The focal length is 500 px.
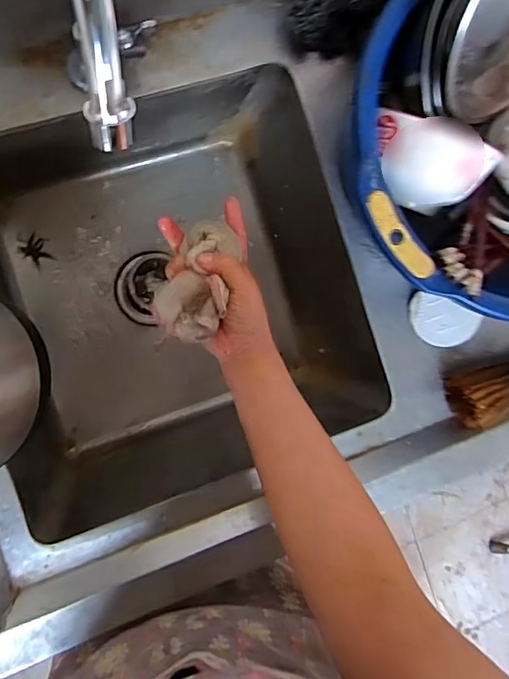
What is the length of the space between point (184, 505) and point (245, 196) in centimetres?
44.5

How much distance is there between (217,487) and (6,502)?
207mm

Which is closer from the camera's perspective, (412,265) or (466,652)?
(466,652)

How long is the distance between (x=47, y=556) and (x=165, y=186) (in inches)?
19.87

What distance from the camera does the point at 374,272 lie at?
0.557 meters

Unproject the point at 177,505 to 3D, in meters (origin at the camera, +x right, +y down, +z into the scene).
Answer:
(-0.081, 0.167, 0.533)

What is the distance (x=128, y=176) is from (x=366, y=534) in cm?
56.7

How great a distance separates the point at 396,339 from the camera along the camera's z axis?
0.576 meters

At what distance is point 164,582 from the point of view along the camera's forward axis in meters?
0.536

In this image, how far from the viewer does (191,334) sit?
1.514 feet

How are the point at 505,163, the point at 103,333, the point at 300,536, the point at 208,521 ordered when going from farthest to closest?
1. the point at 103,333
2. the point at 208,521
3. the point at 505,163
4. the point at 300,536

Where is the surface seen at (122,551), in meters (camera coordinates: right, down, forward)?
(-0.134, 0.210, 0.523)

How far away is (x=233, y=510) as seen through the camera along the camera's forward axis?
542 millimetres

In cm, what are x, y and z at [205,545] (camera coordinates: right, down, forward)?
(-5.3, 20.4, 53.4)

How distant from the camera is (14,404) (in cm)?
33.3

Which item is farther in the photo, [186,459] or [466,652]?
[186,459]

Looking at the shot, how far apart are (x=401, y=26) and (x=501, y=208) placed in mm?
203

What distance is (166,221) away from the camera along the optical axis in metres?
0.470

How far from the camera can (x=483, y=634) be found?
1.591 metres

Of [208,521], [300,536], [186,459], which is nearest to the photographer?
[300,536]

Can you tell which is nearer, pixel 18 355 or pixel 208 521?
pixel 18 355

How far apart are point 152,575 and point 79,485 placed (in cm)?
15.3

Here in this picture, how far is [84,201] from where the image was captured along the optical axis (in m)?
0.708
